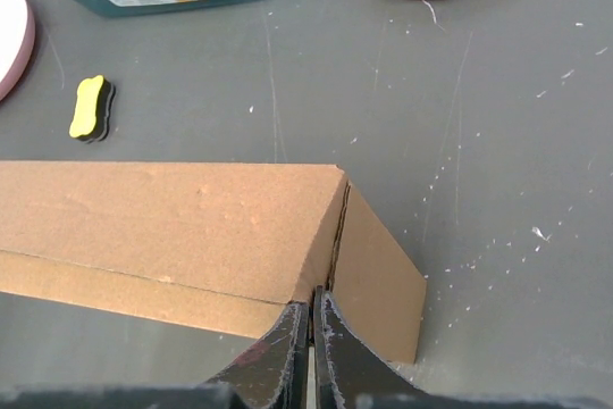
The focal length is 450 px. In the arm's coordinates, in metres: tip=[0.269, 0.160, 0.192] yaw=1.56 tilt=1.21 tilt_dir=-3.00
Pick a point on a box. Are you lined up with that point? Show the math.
Box: at (207, 247)
Going straight down, the gripper lands at: (374, 326)
Offset right in the image: about -0.036 m
Offset up in the image: about 0.020 m
Image right, in the arm's axes = (cos(yaw), sin(yaw)) = (cos(1.56), sin(1.56)) = (0.011, 1.000)
Image up, in the arm's axes = (-sin(yaw), cos(yaw)) = (-1.000, 0.011)
Move = offset right * image right + offset up * image up = -0.036 * (0.011, 1.000) + 0.020 * (-1.000, 0.011) = (-0.020, -0.036) m
New position = tip + move = (0.269, 0.160) + (-0.020, -0.036) = (0.249, 0.124) m
Distance to move = sqrt((-0.020)^2 + (-0.036)^2) = 0.041 m
Lined up (within 0.02 m)? 0.041 >= 0.02, so no
